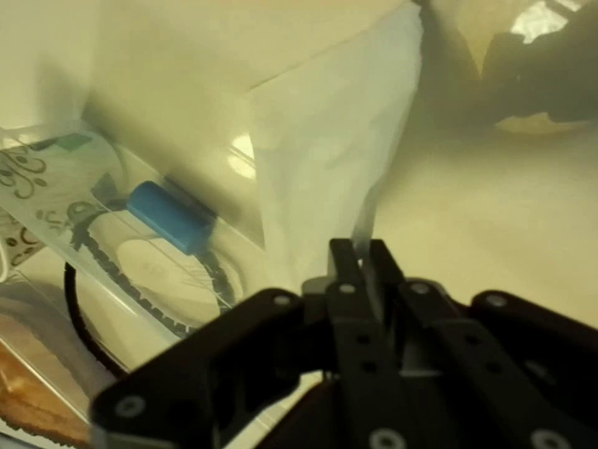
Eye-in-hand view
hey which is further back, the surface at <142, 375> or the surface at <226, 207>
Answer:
surface at <226, 207>
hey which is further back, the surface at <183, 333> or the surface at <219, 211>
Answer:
surface at <183, 333>
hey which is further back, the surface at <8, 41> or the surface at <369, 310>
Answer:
surface at <8, 41>
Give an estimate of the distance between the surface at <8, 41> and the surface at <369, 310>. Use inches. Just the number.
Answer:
16.2
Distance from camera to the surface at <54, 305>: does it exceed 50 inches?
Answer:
no
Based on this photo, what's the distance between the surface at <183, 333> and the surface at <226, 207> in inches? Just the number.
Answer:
6.5
